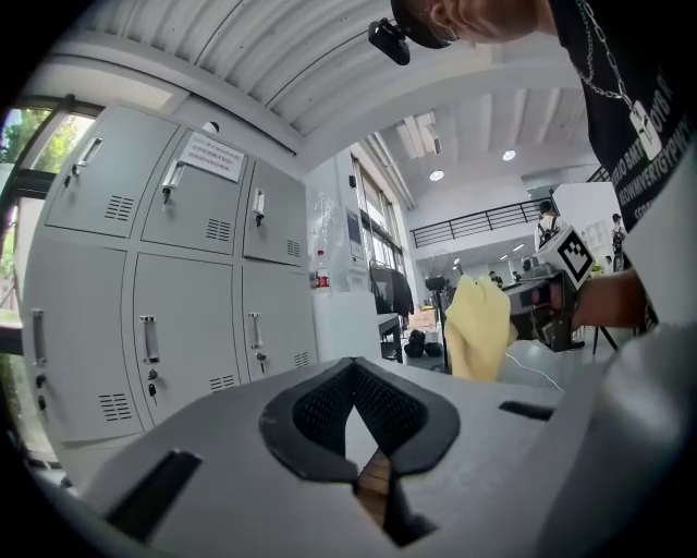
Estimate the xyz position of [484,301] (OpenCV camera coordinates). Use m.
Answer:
(0.159, 0.029, 0.162)

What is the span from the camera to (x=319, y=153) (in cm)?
140.1

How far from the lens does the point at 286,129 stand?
3.916 feet

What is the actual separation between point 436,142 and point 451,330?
534.7 centimetres

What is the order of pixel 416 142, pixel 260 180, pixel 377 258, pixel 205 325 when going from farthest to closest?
1. pixel 416 142
2. pixel 377 258
3. pixel 260 180
4. pixel 205 325

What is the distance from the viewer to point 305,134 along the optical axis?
4.497 feet

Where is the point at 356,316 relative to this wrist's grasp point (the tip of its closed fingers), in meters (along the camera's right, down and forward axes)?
(0.031, 0.161, 0.769)

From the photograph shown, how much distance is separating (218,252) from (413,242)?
6.529 metres

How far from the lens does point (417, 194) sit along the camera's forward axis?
608.4 centimetres

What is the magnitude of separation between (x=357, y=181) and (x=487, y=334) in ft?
13.189

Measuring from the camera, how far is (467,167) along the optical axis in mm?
4962

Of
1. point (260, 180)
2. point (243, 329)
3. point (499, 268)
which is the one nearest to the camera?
point (243, 329)

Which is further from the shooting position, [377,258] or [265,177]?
[377,258]

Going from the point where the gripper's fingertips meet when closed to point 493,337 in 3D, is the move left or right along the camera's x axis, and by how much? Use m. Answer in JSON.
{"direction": "right", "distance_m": 0.153}

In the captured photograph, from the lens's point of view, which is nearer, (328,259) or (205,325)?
(205,325)

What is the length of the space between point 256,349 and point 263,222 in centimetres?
43.6

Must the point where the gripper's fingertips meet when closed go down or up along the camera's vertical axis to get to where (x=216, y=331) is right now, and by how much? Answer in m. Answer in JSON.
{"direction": "down", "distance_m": 0.095}

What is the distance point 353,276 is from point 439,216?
5638 mm

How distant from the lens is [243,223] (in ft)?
1.598

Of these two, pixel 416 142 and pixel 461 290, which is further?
pixel 416 142

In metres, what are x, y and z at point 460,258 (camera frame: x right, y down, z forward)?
(4.302, -0.715, 5.683)

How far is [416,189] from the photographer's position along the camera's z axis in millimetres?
5982

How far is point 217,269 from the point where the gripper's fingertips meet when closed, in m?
0.488

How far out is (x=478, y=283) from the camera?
0.582ft

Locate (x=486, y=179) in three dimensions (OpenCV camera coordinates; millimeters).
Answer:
(5249, -3765, 4672)

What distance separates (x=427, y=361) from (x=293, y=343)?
2158mm

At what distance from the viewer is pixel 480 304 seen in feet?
0.534
